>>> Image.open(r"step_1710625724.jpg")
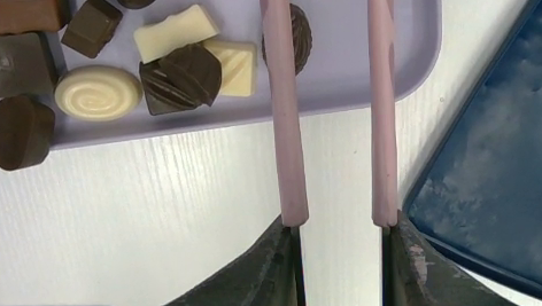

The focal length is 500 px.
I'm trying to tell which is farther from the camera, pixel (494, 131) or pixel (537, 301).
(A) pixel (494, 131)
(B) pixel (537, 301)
B
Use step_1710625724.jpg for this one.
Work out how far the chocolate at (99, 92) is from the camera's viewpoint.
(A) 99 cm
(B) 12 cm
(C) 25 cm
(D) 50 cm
C
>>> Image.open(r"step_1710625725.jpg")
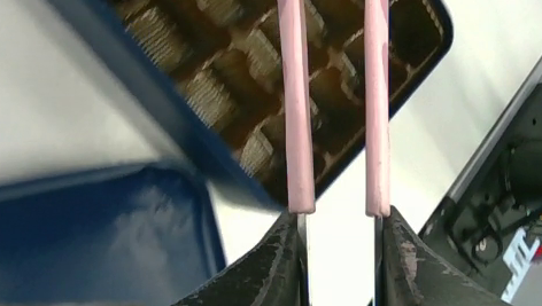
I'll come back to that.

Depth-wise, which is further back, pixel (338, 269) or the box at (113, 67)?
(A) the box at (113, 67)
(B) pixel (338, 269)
B
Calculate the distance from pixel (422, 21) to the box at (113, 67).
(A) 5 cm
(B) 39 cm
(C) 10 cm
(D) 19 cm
D
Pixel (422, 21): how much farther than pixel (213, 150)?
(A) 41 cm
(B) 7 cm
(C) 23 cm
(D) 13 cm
B
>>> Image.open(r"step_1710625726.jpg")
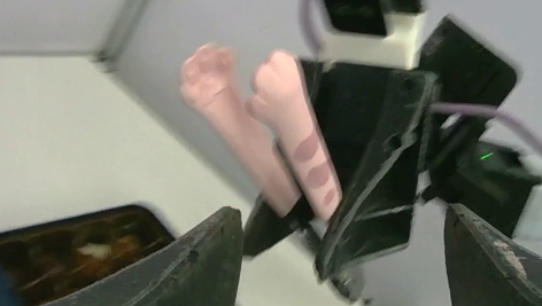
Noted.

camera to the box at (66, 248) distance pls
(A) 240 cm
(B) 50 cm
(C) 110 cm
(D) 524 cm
B
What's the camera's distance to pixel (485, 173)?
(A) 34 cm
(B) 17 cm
A
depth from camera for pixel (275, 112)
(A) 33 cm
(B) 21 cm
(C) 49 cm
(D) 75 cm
B
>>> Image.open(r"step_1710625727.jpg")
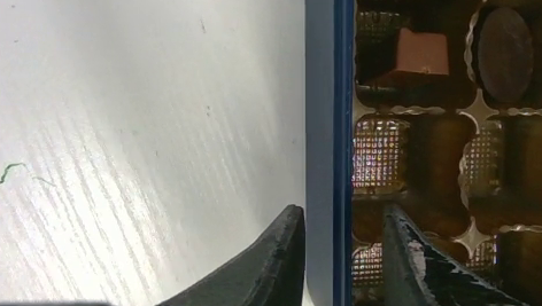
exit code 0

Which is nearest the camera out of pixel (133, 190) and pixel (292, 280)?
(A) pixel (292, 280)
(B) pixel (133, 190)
A
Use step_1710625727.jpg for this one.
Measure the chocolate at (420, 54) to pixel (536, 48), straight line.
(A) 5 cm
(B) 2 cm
A
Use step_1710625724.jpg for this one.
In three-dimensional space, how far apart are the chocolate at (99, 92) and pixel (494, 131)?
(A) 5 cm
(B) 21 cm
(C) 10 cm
B
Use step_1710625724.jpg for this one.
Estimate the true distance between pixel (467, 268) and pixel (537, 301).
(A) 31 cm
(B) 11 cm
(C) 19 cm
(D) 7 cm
D
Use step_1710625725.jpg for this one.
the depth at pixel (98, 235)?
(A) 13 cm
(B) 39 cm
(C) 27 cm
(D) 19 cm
C
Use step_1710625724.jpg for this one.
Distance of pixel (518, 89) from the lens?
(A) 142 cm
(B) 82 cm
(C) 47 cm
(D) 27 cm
D
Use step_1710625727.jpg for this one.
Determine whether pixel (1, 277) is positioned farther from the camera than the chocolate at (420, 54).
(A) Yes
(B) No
A
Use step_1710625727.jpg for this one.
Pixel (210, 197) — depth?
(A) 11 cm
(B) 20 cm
B
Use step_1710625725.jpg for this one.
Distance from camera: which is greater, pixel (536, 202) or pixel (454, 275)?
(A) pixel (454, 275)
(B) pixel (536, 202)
B
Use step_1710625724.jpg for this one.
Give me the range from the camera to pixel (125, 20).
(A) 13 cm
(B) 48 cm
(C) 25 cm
C
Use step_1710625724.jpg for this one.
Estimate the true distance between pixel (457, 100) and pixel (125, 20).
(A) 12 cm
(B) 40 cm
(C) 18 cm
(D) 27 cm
C
